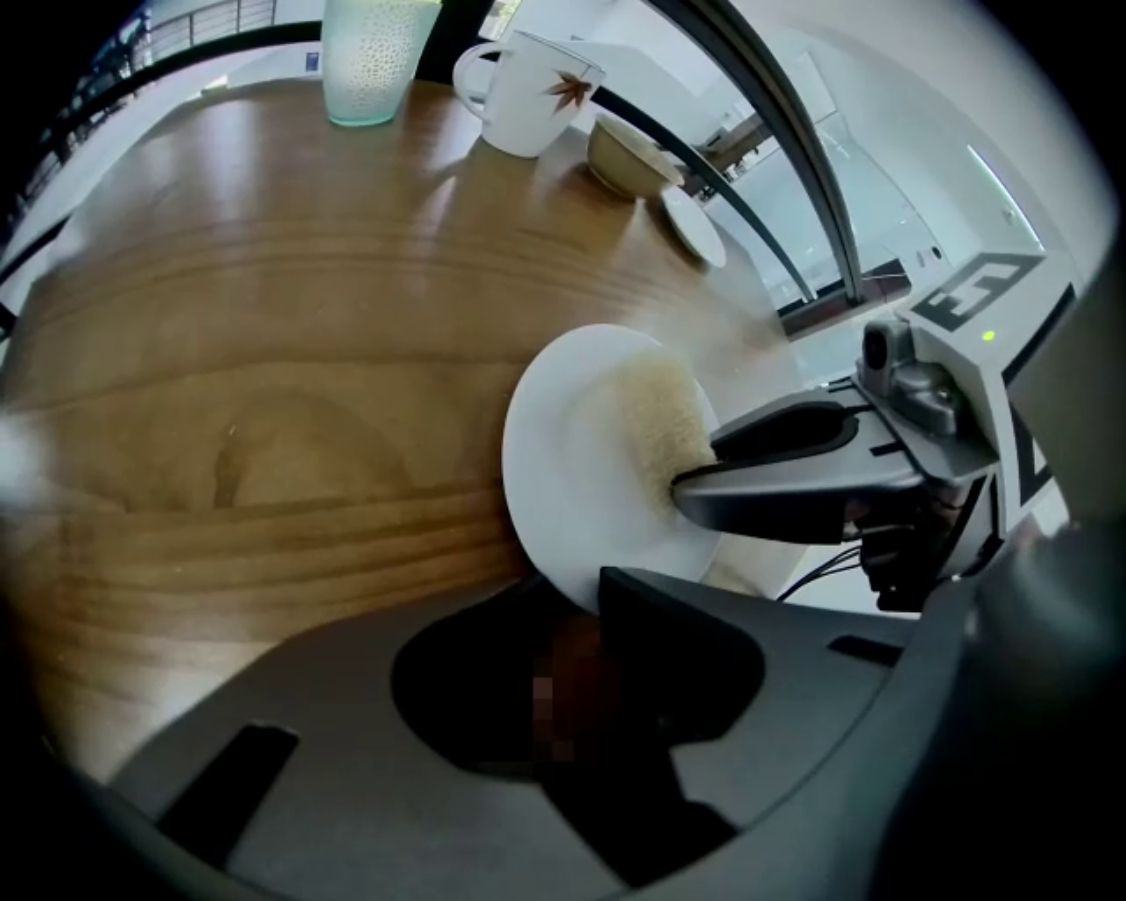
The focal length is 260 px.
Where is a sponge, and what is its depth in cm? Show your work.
Position in the image: (653, 417)
Edges: (627, 442), (704, 421)
Span in pixels = sqrt((704 - 627)^2 + (442 - 421)^2) = 80 px
True span ≈ 4.1 cm
Depth = focal length * true span / span in pixels = 260 * 4.1 / 80 = 13.3 cm
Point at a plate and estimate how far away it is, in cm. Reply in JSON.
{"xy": [567, 461], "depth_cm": 11.8}
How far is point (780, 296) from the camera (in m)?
2.366
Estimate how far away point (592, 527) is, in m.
0.118
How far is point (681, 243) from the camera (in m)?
0.250
